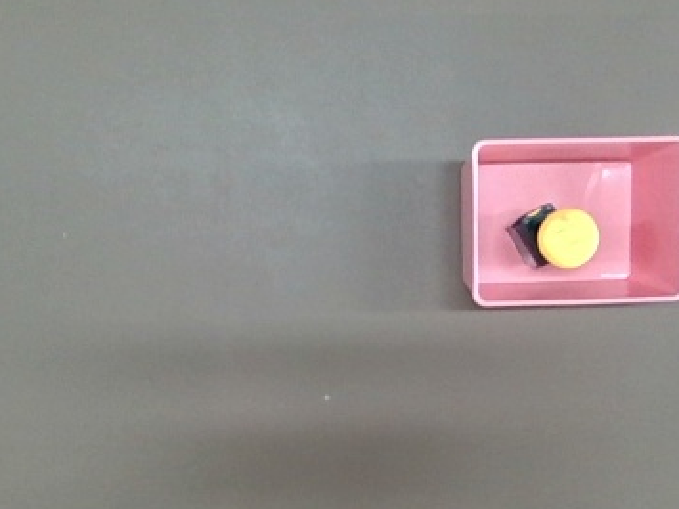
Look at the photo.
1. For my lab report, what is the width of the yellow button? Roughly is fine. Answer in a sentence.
It measures about 39 millimeters.
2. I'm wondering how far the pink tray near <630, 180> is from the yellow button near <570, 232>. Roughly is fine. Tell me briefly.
Roughly 113 millimeters in a straight line.
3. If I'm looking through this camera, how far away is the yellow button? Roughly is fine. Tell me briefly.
Around 476 millimeters.
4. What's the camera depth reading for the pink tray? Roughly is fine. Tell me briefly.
Looks like 552 millimeters.
